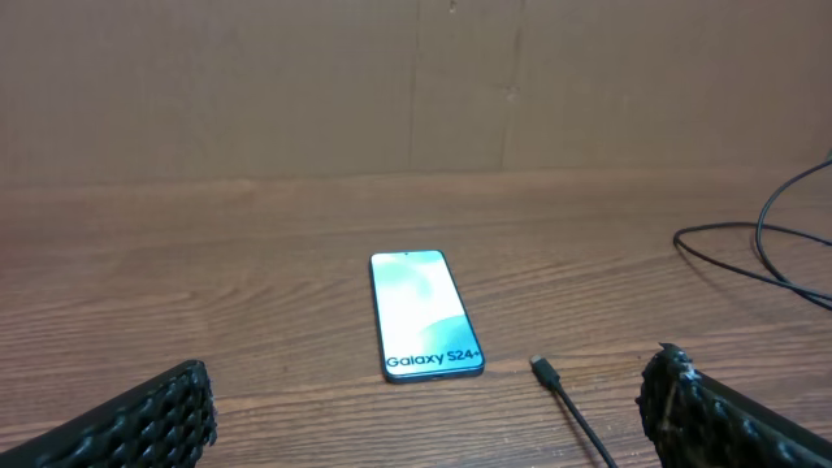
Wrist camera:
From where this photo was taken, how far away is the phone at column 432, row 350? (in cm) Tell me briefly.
Looks like 31.6 centimetres.
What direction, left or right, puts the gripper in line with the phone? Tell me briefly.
Right for the phone.
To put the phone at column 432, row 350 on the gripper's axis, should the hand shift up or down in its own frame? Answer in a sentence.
It's down in the gripper's frame.
